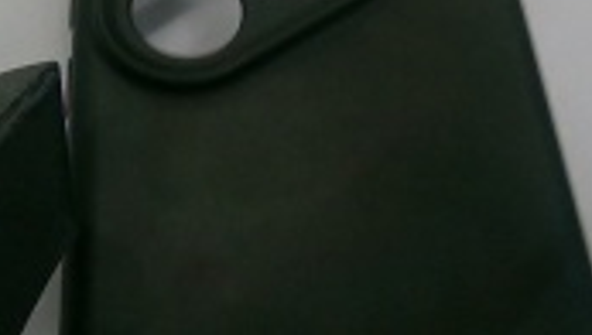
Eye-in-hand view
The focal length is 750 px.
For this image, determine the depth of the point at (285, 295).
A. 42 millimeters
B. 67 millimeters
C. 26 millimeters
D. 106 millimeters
D
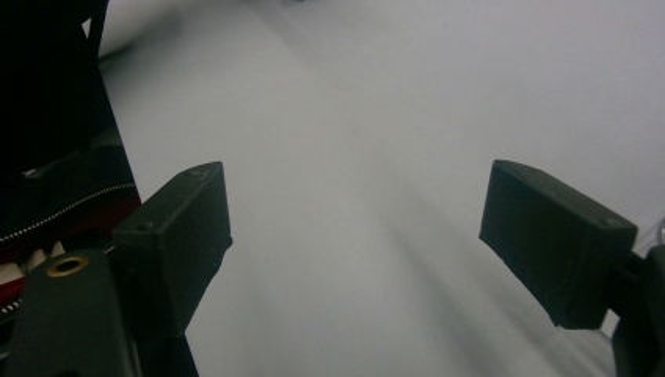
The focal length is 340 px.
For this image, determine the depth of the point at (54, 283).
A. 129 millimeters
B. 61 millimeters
B
